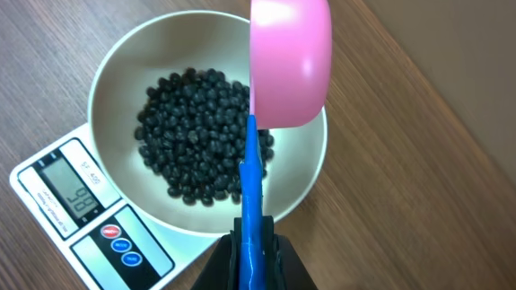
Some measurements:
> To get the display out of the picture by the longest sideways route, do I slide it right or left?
Right.
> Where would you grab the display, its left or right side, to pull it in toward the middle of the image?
Right.
